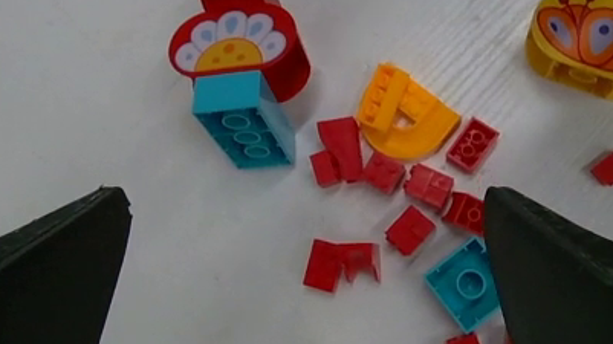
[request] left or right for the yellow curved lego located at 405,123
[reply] right
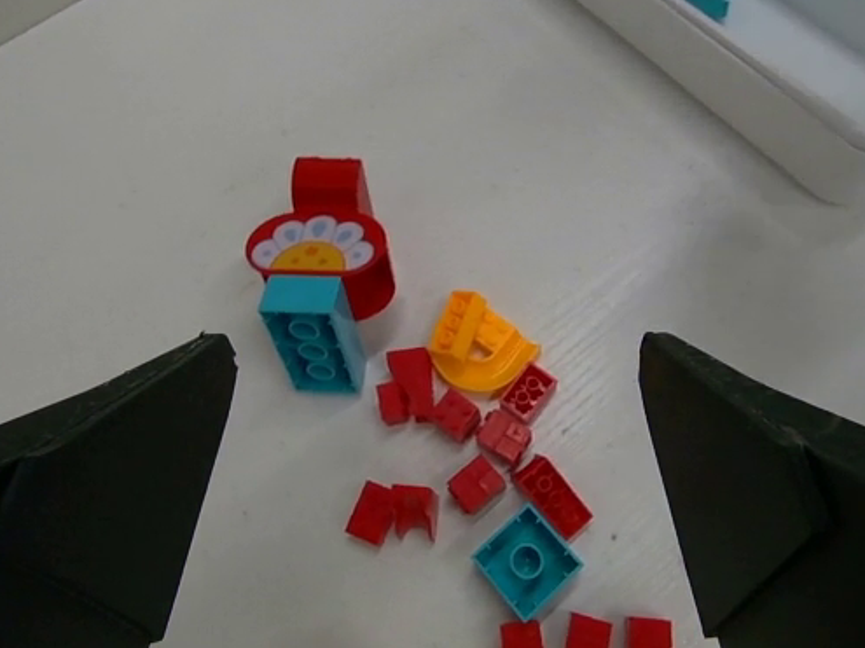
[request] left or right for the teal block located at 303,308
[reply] left
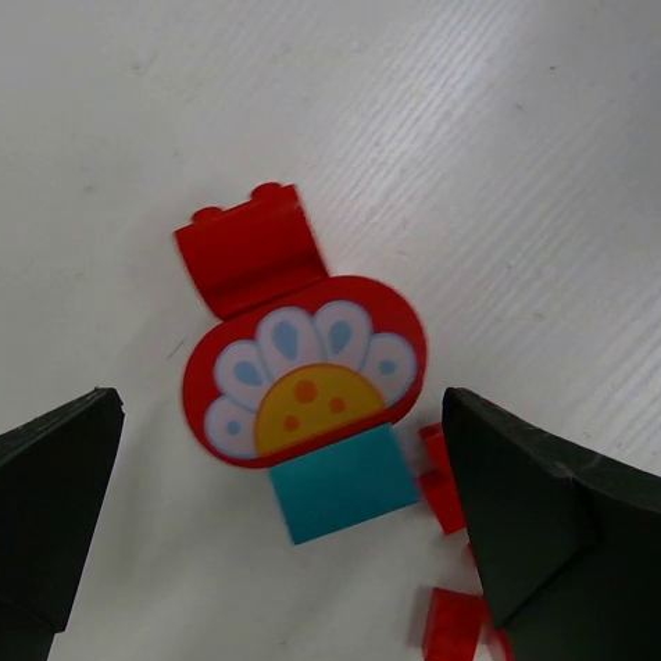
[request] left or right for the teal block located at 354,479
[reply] right
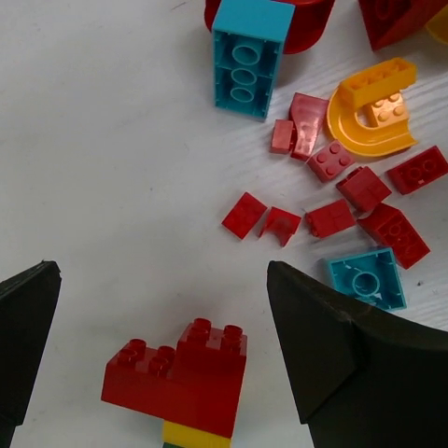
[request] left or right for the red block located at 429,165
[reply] right
